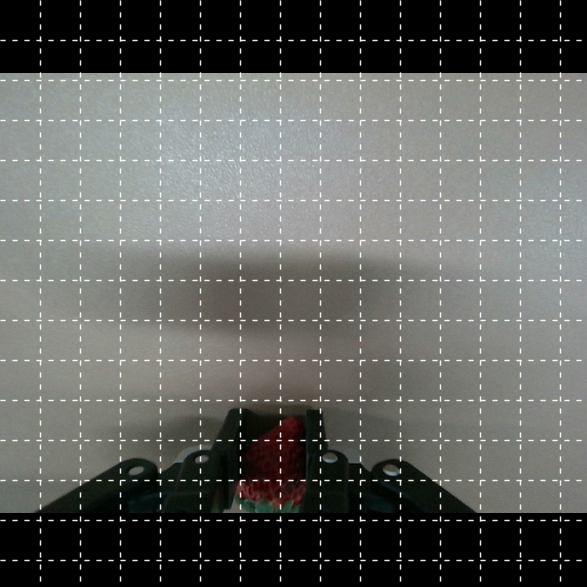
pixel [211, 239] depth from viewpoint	14.1 centimeters
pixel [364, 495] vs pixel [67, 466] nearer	pixel [364, 495]
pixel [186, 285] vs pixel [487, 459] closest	pixel [186, 285]
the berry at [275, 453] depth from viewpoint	13.9 centimeters
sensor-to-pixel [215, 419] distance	15.4 centimeters
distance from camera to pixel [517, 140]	14.2 centimeters
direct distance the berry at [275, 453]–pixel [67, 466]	9.4 centimeters
